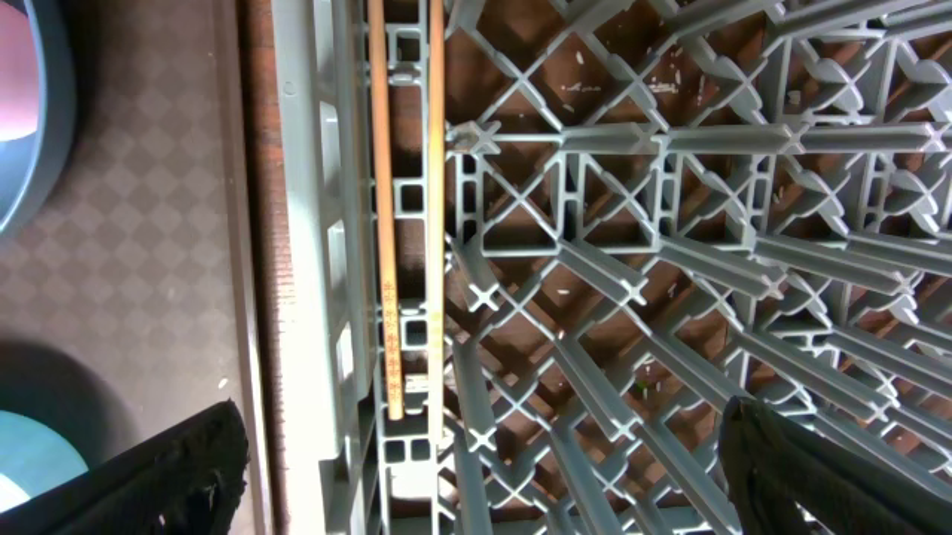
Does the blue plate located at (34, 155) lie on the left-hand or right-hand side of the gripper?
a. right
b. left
b
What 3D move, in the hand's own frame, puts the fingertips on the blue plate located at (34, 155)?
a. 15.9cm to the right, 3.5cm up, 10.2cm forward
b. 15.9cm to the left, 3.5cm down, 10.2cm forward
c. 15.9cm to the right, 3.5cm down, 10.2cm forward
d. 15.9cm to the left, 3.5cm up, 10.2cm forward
d
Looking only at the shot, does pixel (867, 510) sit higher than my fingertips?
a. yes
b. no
b
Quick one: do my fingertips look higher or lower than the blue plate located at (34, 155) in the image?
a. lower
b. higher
a
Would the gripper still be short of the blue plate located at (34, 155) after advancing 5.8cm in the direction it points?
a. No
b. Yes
b
